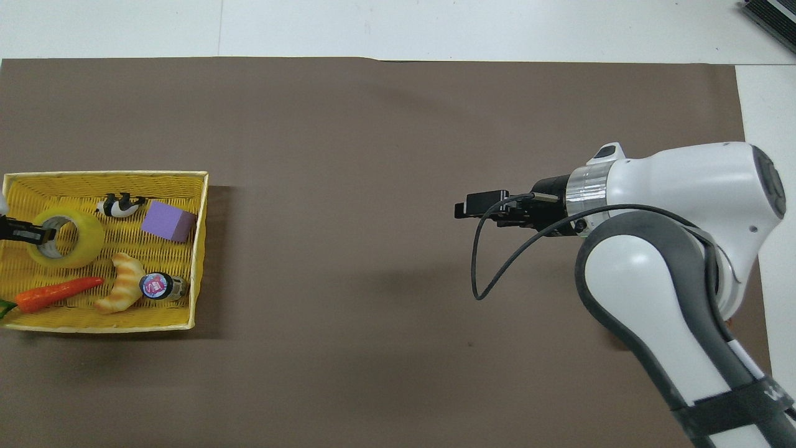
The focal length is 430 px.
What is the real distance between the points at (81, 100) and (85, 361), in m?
0.548
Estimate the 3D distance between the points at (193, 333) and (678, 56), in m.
1.179
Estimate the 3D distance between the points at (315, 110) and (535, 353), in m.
0.678
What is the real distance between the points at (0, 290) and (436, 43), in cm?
100.1
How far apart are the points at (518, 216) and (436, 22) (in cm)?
59.2
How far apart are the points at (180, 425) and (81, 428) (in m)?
0.190
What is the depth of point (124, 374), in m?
0.821
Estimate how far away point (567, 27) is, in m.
0.954
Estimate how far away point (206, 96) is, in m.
0.918
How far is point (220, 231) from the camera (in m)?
0.870
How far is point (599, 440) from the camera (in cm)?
82.5
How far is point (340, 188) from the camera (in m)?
0.888
